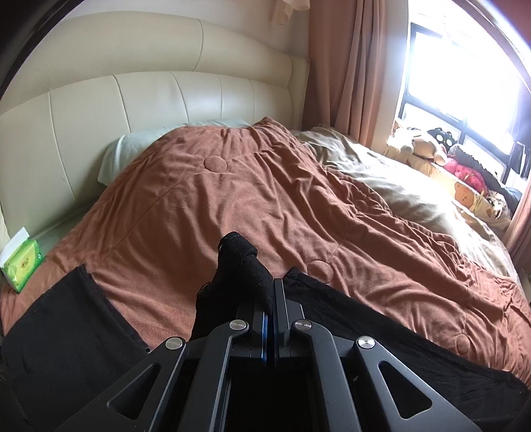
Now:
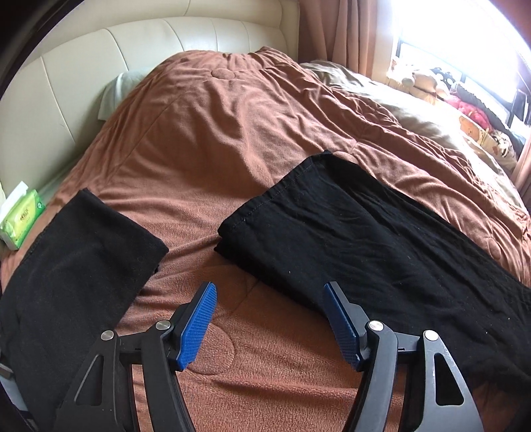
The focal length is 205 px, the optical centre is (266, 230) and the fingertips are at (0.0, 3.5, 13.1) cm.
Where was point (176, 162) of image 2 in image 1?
[162, 262]
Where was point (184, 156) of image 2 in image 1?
[170, 257]
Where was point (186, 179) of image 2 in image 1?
[170, 283]
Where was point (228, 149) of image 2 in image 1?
[208, 262]
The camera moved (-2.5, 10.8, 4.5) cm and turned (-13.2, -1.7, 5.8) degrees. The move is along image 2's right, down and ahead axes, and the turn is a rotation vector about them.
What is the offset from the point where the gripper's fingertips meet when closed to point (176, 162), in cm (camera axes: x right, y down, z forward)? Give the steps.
In image 1: (162, 262)
Lens distortion: too large to triangulate
Estimated depth ≈ 29.4 cm
Right of the camera ≈ -14.6 cm
Down from the camera ≈ -11.0 cm
From the fingertips = (right, down, depth) - fingertips = (-14.6, -11.0, 29.4) - (0.0, 3.5, 13.1) = (-14.6, -14.5, 16.3) cm
Would closing now pinch that exact spot? no
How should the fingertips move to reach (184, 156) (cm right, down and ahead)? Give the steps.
In image 1: (170, 257)
Lens distortion: too large to triangulate
Estimated depth ≈ 29.4 cm
Right of the camera ≈ -13.2 cm
Down from the camera ≈ -11.9 cm
From the fingertips = (right, down, depth) - fingertips = (-13.2, -11.9, 29.4) - (0.0, 3.5, 13.1) = (-13.2, -15.4, 16.3) cm
Would closing now pinch that exact spot? no
